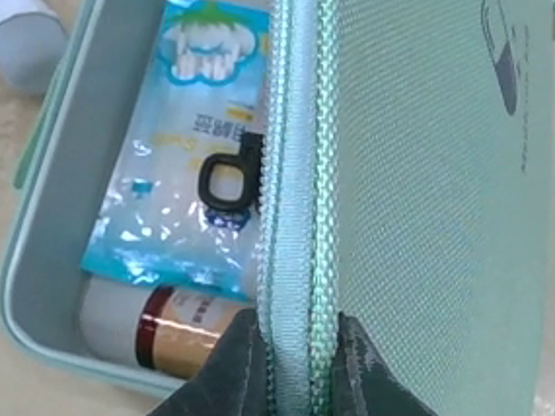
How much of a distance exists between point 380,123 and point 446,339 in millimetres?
61

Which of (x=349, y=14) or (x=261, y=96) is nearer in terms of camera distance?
(x=349, y=14)

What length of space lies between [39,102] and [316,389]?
40.8 cm

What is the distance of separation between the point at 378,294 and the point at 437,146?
0.156ft

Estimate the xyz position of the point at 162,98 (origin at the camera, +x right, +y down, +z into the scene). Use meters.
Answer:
(-0.064, -0.061, 0.435)

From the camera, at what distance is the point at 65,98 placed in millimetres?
378

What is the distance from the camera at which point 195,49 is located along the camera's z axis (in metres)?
0.443

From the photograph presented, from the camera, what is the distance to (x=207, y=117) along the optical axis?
1.400 ft

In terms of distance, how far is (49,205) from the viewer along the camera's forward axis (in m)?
0.373

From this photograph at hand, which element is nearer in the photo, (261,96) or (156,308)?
(156,308)

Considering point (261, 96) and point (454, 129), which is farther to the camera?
point (261, 96)

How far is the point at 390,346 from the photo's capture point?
0.505ft

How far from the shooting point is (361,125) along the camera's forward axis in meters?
0.144

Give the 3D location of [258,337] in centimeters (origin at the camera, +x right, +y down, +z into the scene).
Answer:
(-0.3, 2.1, 12.5)

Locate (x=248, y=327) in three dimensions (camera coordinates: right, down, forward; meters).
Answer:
(-0.005, 0.021, 0.131)

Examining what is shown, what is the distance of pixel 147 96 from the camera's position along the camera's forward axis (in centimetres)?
43.7

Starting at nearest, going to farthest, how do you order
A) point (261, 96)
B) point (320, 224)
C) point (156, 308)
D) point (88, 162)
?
point (320, 224) < point (156, 308) < point (88, 162) < point (261, 96)

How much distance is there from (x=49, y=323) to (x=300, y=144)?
289mm

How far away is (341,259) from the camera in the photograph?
0.127 metres

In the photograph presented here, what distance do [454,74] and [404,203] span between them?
0.046 metres

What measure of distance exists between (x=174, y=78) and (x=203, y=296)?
134mm

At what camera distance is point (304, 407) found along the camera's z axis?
0.115 metres

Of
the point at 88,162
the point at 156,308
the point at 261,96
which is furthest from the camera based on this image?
the point at 261,96
